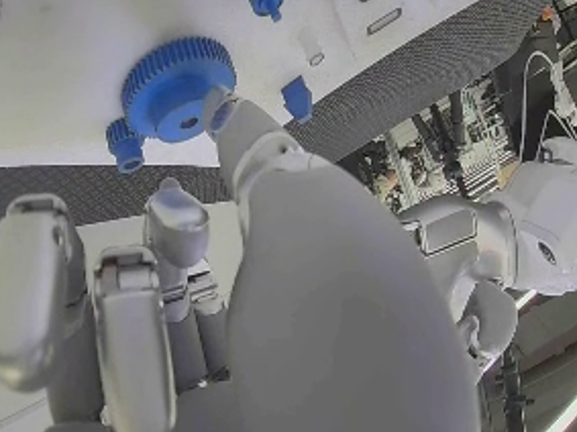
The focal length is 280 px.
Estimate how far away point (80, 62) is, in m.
0.098
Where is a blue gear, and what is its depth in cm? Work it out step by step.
Location: (164, 94)
Endpoints: (141, 134), (211, 39)
Apparent span = sqrt((211 - 141)**2 + (134 - 39)**2) = 118 px
Physical span ~ 5.5 cm
Depth = focal length * physical span / apparent span = 280 * 5.5 / 118 = 13.1 cm
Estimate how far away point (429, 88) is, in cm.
39.0
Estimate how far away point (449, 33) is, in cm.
22.9
